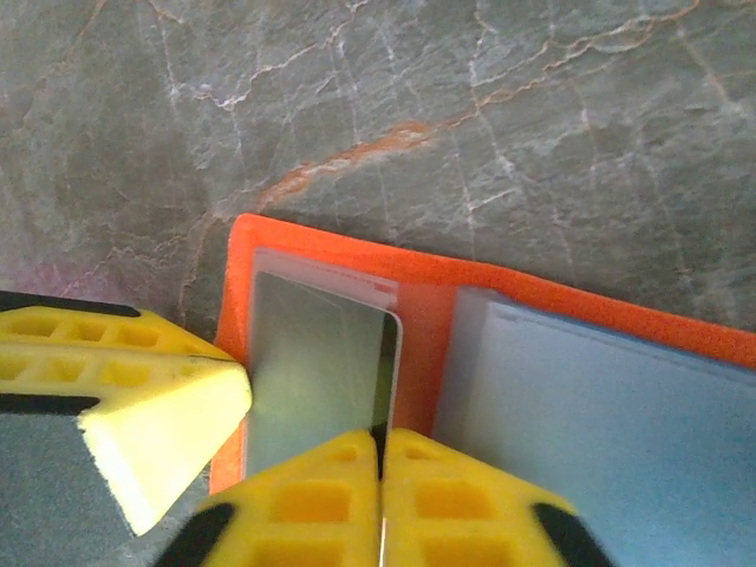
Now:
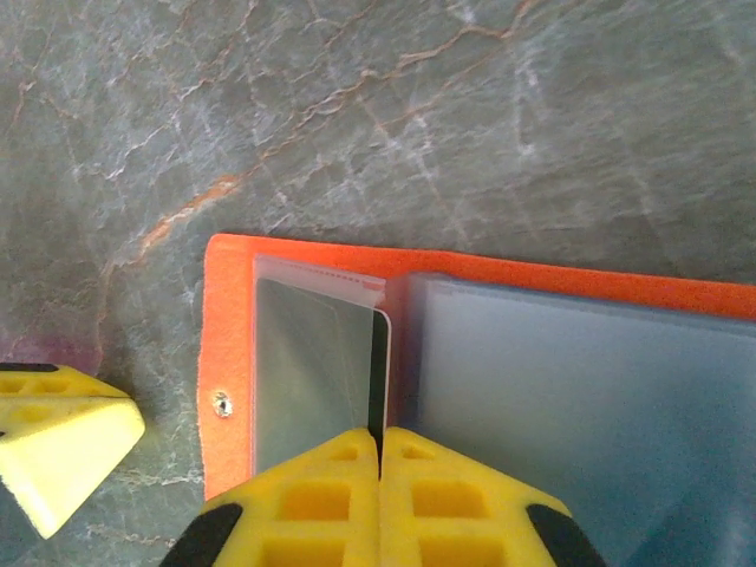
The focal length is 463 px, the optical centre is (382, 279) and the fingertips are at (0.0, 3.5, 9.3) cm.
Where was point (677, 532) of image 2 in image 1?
out of view
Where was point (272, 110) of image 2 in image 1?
[506, 38]
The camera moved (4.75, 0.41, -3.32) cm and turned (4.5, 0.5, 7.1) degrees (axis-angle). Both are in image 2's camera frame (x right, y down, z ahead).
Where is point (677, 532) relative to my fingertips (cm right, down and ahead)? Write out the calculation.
In image 1: out of view, so can't triangulate
Estimated depth ≈ 7.6 cm
Right of the camera = (x - centre x) · depth / focal length = (677 - 382) · 7.6 / 463 = 4.8 cm
Down from the camera = (y - centre y) · depth / focal length = (532 - 279) · 7.6 / 463 = 4.2 cm
Offset = (right, down, depth) - fingertips = (4.8, 4.2, 7.6) - (0.0, 3.5, 9.3) = (4.8, 0.7, -1.7) cm
Between the fingers? maybe
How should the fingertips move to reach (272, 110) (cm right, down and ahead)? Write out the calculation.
In image 1: (506, 38)
Lens distortion: small
Corrected for the turn = (506, 38) rotated by (-4.5, -0.5, -7.1) degrees = (470, 70)
Shift in x = 470 - 272 = 198 px
Pixels from centre = 470 - 382 = 88 px
Depth = (focal length · move right - pixels from centre · move ahead) / shift = (463 · 4.75 - 88 · (-3.32)) / 198 = (2199.25 - (-292.16)) / 198 = 2491.41 / 198 = 12.6 cm
Right of the camera = (x - centre x) · depth / focal length = (272 - 382) · 12.6 / 463 = -3.0 cm
Down from the camera = (y - centre y) · depth / focal length = (110 - 279) · 12.6 / 463 = -4.6 cm
Offset = (right, down, depth) - fingertips = (-3.0, -4.6, 12.6) - (0.0, 3.5, 9.3) = (-3.0, -8.1, 3.3) cm
Between the fingers? no
